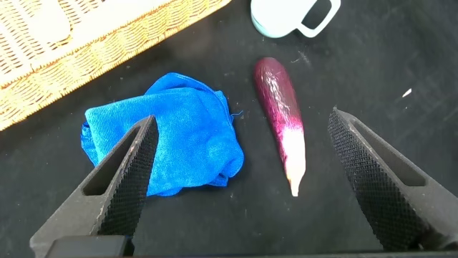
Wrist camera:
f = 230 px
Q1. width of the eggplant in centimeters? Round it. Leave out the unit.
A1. 4

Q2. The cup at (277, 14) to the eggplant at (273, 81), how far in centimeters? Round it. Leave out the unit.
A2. 10

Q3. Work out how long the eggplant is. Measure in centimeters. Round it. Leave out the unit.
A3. 15

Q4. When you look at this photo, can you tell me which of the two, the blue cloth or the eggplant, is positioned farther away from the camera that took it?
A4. eggplant

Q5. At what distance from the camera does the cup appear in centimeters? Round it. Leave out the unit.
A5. 30

